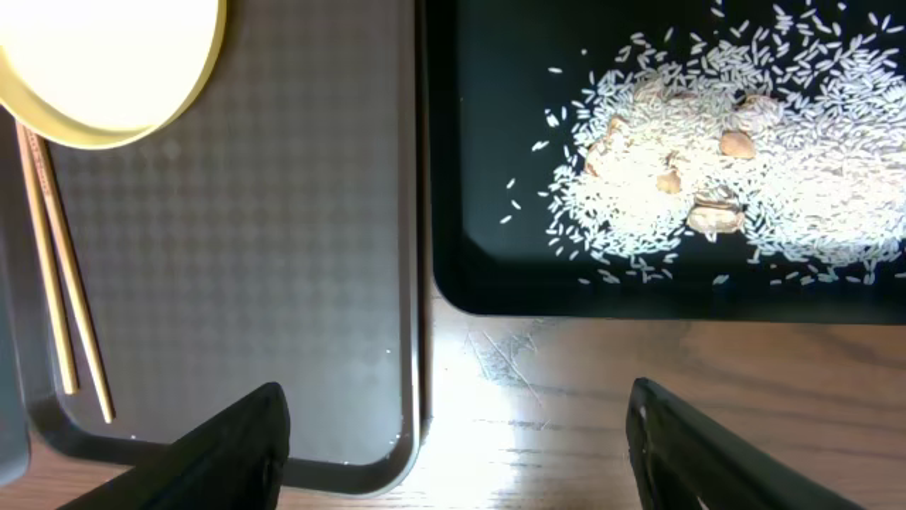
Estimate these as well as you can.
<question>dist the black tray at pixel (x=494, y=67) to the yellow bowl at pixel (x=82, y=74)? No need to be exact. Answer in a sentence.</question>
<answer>The straight-line distance between the black tray at pixel (x=494, y=67) and the yellow bowl at pixel (x=82, y=74) is 27cm.</answer>
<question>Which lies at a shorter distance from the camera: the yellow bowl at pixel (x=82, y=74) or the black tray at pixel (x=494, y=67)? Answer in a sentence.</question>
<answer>Comparing the yellow bowl at pixel (x=82, y=74) with the black tray at pixel (x=494, y=67), the nearer to the camera is the black tray.</answer>
